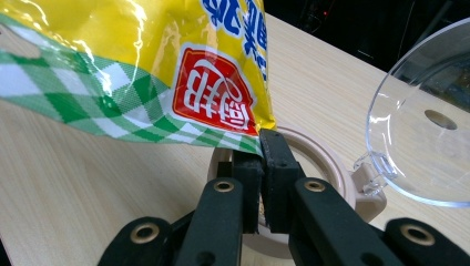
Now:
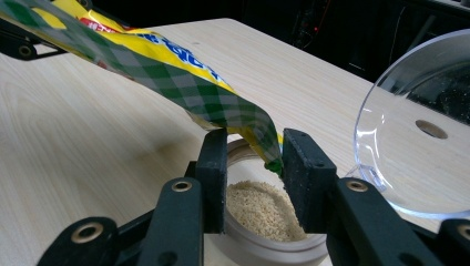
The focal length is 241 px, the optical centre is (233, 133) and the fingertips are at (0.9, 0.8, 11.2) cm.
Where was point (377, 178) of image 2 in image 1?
[388, 166]
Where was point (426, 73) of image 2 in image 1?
[439, 62]
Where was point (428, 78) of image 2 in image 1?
[441, 67]
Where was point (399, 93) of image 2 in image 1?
[411, 83]
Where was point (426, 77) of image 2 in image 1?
[439, 66]
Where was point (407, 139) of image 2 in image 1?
[415, 128]
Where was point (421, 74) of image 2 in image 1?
[435, 64]
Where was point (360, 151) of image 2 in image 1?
[373, 137]
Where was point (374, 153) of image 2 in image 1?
[386, 140]
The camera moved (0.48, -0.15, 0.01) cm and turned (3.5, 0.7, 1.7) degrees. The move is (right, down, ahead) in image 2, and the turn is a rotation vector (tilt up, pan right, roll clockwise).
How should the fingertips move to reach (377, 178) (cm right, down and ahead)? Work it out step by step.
Match in image 1: (388, 166)
Lens distortion: small
With the camera's turn undone = (388, 166) rotated by (-3.5, -0.7, -1.7) degrees = (386, 176)
Parallax in x = 386 - 377 = 9 px, too small to triangulate
Depth by eye ~ 12.7 cm
Right of the camera = (x - centre x) * depth / focal length = (377 - 233) * 12.7 / 241 = 7.6 cm
Down from the camera = (y - centre y) * depth / focal length = (178 - 133) * 12.7 / 241 = 2.4 cm
Offset = (right, down, depth) - fingertips = (7.6, 2.4, 12.7) - (0.9, 0.8, 11.2) = (6.7, 1.6, 1.5) cm
Between the fingers? no
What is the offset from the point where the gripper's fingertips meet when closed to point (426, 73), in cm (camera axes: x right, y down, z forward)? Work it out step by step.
Match in image 1: (439, 62)
Lens distortion: small
With the camera's turn undone = (439, 62) rotated by (-3.5, -0.7, -1.7) degrees = (429, 73)
Parallax in x = 429 - 426 = 3 px, too small to triangulate
Depth by eye ~ 12.2 cm
Right of the camera = (x - centre x) * depth / focal length = (426 - 233) * 12.2 / 241 = 9.8 cm
Down from the camera = (y - centre y) * depth / focal length = (73 - 133) * 12.2 / 241 = -3.0 cm
Offset = (right, down, depth) - fingertips = (9.8, -3.0, 12.2) - (0.9, 0.8, 11.2) = (8.9, -3.8, 1.0) cm
Between the fingers? no
